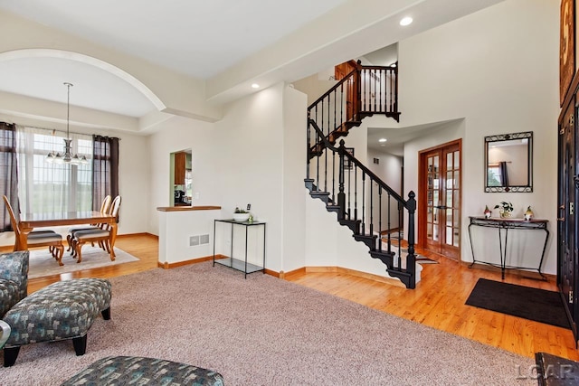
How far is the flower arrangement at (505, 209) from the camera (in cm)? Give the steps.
Edges: (493, 208), (513, 208)
True size ≈ 29.9 cm
Size in pixels = 513 - 493 = 20 px
Focal length ≈ 270 px
Distance from the camera = focal length × true size / size in pixels = 270 × 29.9 / 20 = 403.6 cm
